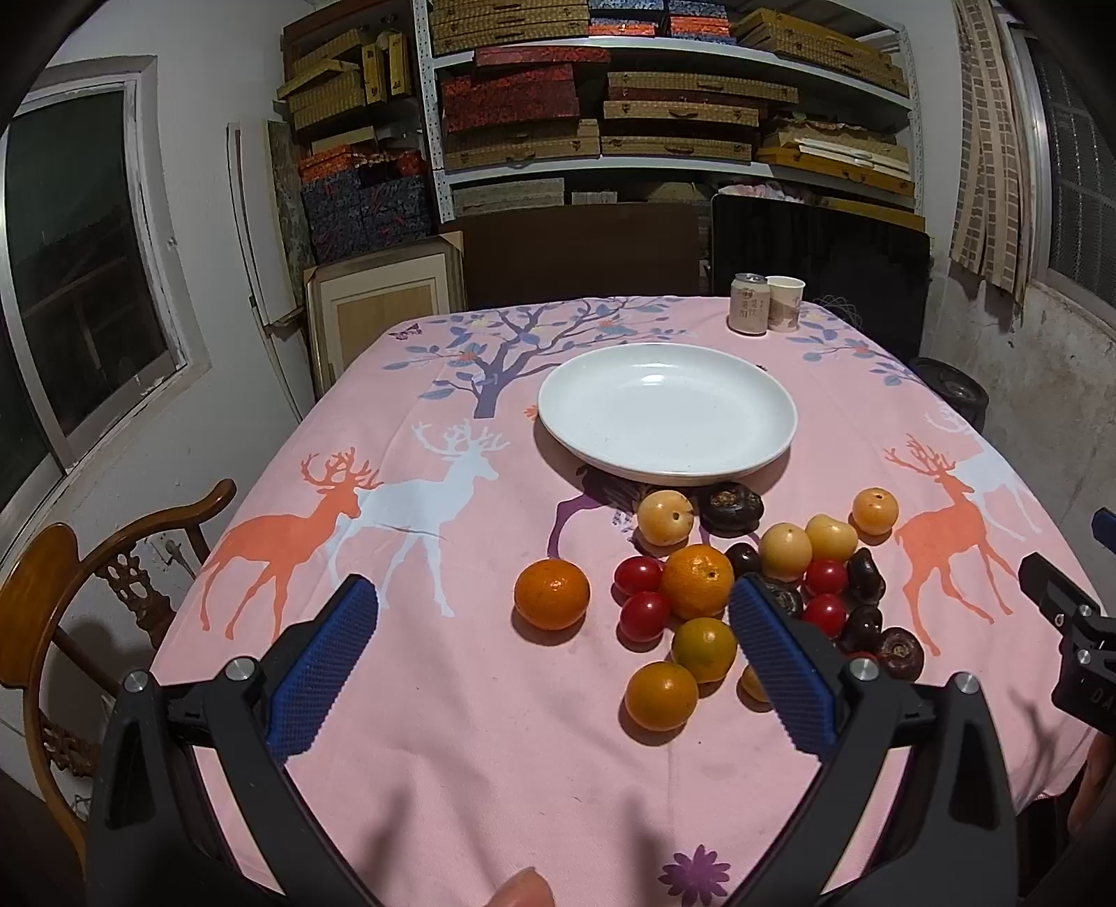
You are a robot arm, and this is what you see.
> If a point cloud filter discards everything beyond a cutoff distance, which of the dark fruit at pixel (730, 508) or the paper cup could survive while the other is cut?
the dark fruit
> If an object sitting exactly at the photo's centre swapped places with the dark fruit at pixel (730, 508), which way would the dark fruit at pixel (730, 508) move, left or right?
left
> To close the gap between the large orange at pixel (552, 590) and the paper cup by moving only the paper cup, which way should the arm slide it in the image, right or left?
left
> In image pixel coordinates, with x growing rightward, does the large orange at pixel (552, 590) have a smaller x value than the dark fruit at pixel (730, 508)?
yes
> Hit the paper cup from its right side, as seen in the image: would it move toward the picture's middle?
yes
